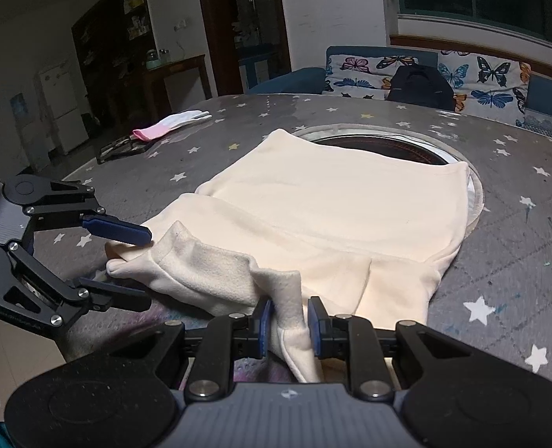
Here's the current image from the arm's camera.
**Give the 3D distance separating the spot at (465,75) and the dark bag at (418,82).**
Around 369 mm

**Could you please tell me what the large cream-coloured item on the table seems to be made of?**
It seems to be made of soft fabric.

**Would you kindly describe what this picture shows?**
A black robotic gripper is at a dark, star-patterned table with a cream cloth on it, and a blue sofa with butterfly-print cushions is in the background.

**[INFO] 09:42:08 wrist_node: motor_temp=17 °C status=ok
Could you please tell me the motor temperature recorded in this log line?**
17 °C

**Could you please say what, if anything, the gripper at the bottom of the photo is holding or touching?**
The gripper appears to be touching or holding an edge of the cream cloth.

